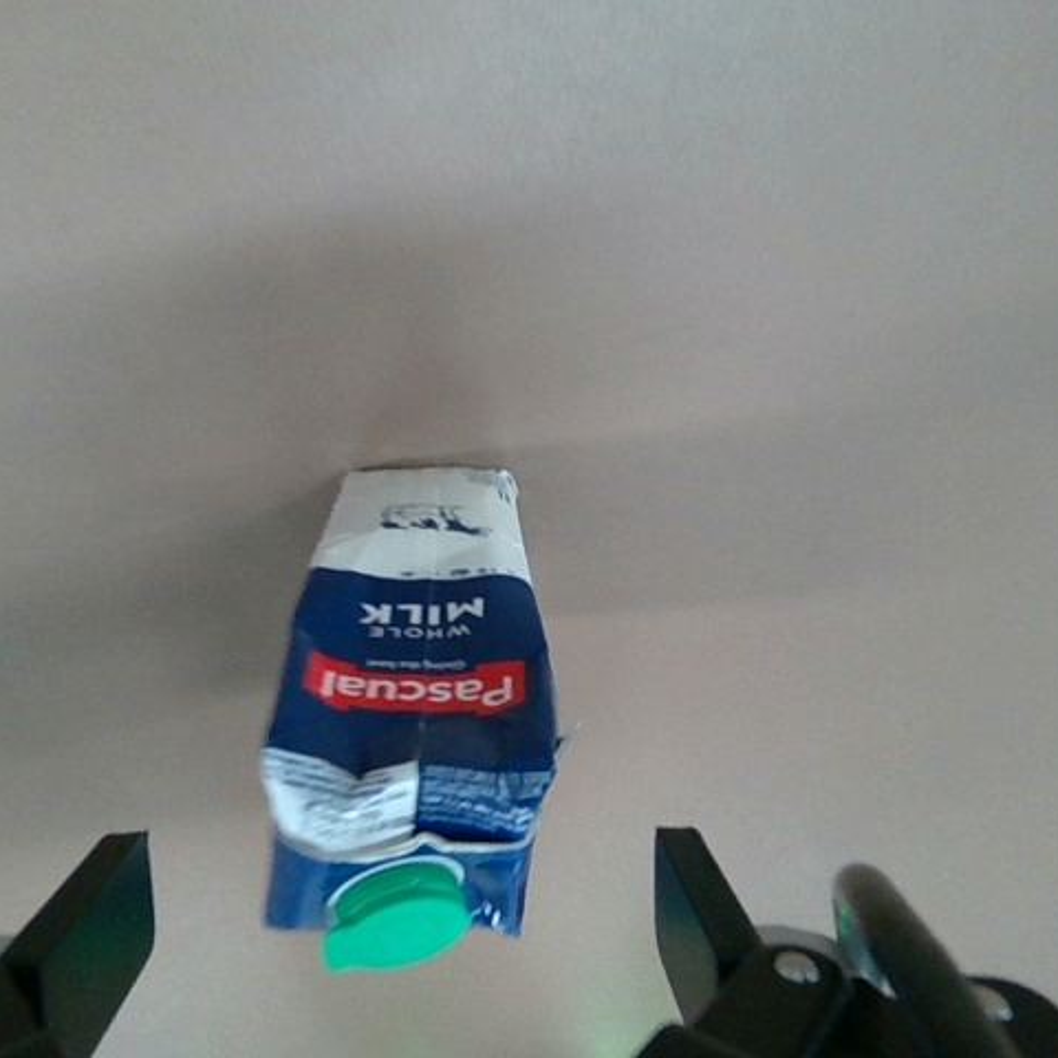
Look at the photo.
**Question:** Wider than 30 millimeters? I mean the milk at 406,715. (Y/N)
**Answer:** Y

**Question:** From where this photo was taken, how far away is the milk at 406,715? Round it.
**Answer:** about 19 centimeters

